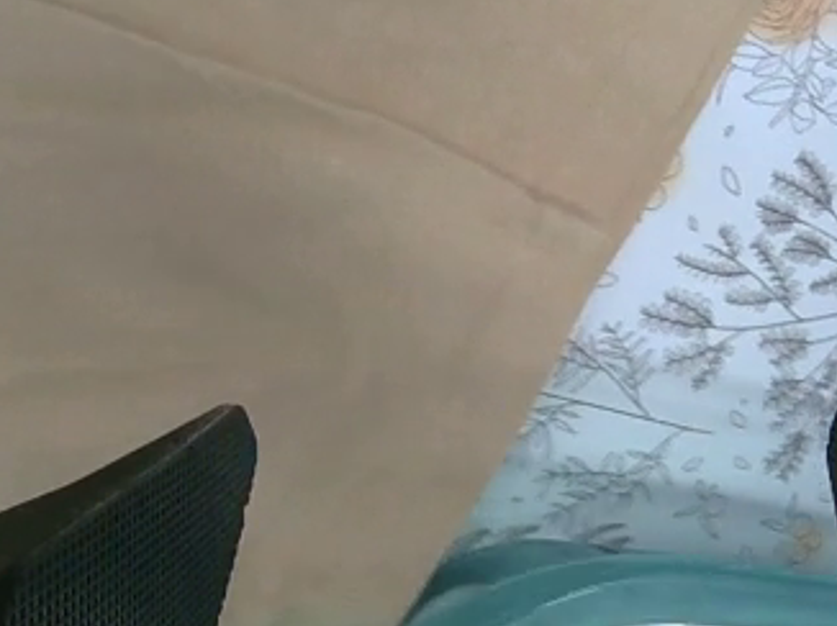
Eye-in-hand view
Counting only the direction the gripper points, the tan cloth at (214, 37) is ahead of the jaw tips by 124 millimetres.
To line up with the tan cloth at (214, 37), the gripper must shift left.
